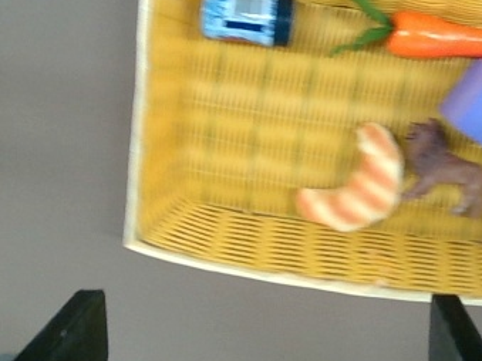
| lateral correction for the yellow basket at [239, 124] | left |
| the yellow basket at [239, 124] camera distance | 54 centimeters |
